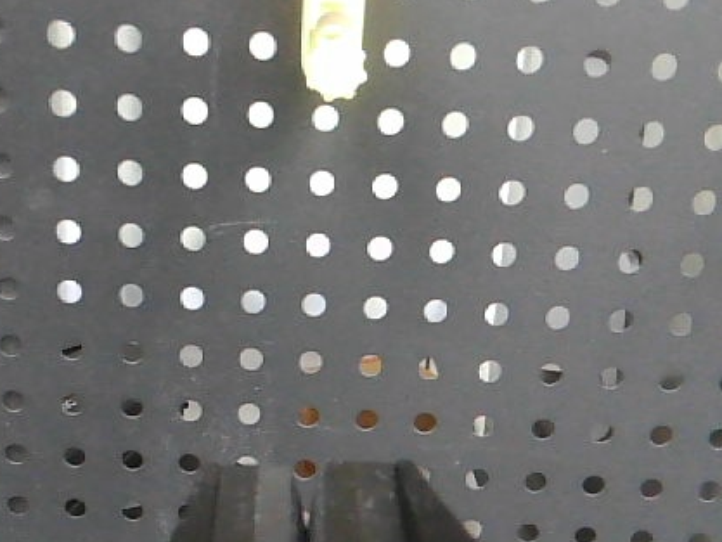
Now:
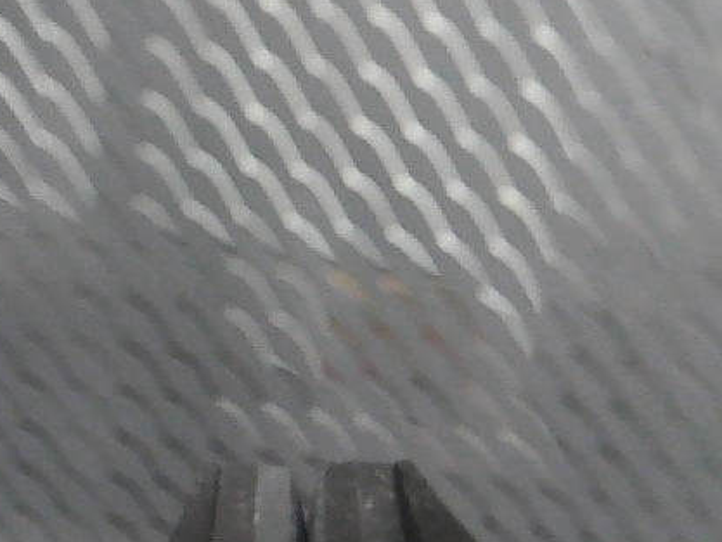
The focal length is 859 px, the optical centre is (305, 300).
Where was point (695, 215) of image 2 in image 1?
[699, 487]
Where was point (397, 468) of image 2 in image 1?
on the gripper
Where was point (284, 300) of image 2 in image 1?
out of view
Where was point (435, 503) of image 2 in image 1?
on the gripper
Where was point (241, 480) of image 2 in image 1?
on the gripper
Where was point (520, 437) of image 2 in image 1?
out of view
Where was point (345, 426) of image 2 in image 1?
out of view
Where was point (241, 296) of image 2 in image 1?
out of view
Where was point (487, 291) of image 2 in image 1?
out of view
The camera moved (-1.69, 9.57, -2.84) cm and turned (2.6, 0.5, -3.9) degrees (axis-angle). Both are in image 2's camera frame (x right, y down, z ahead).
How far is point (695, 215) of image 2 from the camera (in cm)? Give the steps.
In image 1: (699, 487)
Lens distortion: small
Corrected for the turn = (699, 487) rotated by (-2.6, -0.5, 3.9) degrees = (679, 554)
Disparity in y = 554 - 215 = 339 px
Pixels from centre = 554 - 300 = 254 px
Depth = (focal length × move down - pixels from centre × move ahead) / disparity = (859 × 9.57 - 254 × (-2.84)) / 339 = (8220.63 - (-721.36)) / 339 = 8941.99 / 339 = 26.4 cm
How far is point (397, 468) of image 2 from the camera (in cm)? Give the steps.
In image 1: it moves with the camera, so can't triangulate
Depth by eye ≈ 10.8 cm
